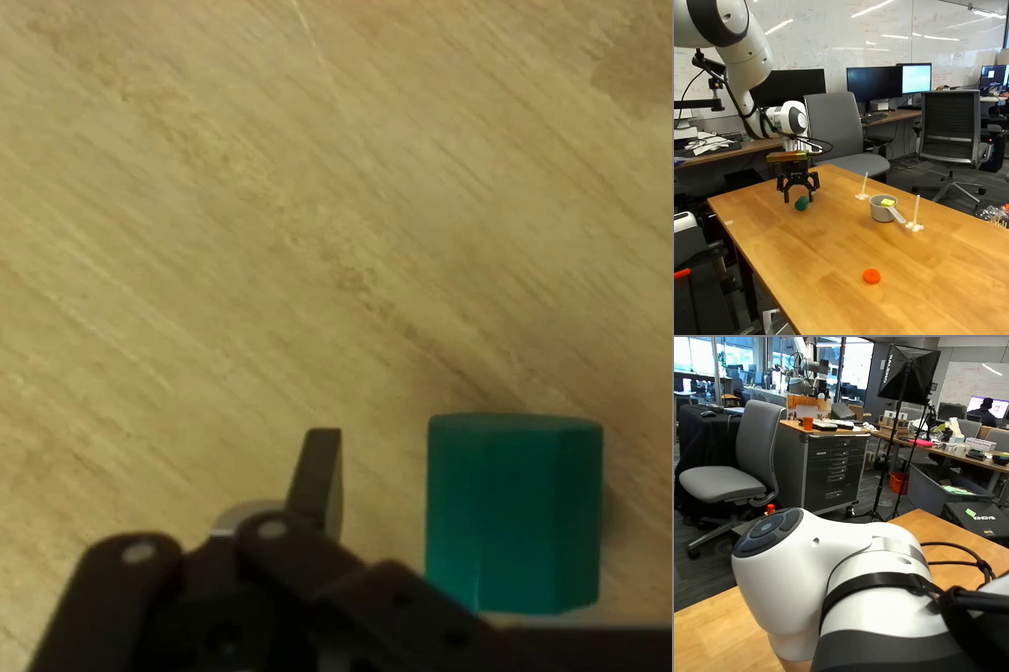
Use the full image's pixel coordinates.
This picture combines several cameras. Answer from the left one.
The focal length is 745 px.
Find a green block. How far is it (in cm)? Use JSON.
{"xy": [512, 518], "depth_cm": 14.8}
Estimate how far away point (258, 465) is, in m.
0.190
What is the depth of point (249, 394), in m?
0.190
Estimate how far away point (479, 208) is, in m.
0.184
